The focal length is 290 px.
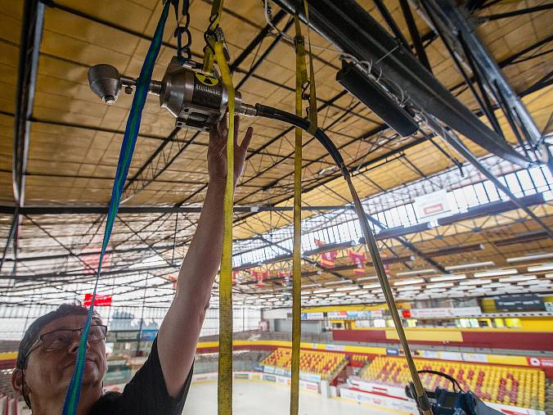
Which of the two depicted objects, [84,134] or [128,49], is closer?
[128,49]

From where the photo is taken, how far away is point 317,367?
27830 mm

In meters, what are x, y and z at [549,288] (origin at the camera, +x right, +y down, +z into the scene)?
(22.72, 6.78, 25.40)

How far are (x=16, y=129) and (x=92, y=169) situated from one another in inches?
94.4

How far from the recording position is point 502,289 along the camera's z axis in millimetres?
26492

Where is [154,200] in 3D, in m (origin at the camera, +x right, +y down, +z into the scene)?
(-5.45, -0.29, 12.49)

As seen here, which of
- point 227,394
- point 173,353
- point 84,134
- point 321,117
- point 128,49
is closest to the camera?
point 227,394

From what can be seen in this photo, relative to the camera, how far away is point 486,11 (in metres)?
5.85

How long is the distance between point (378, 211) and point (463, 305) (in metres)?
18.5

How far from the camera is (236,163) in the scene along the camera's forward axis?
1483 millimetres

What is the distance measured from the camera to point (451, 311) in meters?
25.6

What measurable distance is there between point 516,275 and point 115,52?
1079 inches

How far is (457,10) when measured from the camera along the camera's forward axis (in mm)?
4413

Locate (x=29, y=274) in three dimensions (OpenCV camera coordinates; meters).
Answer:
(-18.77, 5.07, 20.82)

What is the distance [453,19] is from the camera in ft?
14.5

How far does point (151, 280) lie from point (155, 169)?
984 inches

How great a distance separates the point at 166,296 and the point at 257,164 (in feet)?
97.9

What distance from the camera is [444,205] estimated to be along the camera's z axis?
11.6m

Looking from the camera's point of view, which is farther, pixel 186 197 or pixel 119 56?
pixel 186 197

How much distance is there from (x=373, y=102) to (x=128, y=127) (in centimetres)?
302

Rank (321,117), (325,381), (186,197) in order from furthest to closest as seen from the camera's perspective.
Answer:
(325,381) > (186,197) > (321,117)

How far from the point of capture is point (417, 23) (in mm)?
6059

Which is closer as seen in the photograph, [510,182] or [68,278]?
[510,182]
